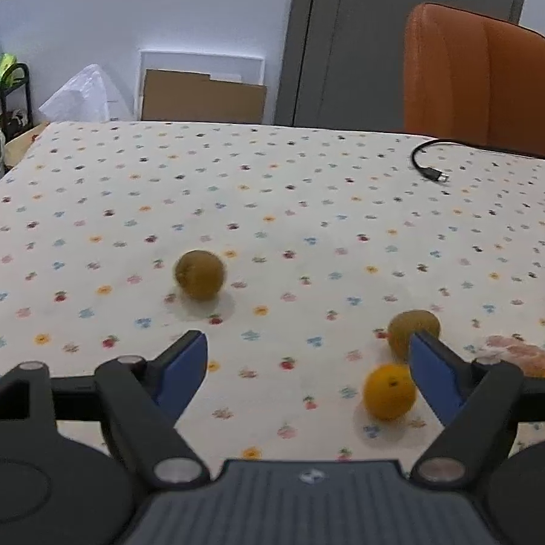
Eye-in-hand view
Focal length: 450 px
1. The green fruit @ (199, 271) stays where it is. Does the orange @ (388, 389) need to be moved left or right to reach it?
left
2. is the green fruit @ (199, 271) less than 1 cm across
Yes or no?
No.
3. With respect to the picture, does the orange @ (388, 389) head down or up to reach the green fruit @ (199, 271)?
up
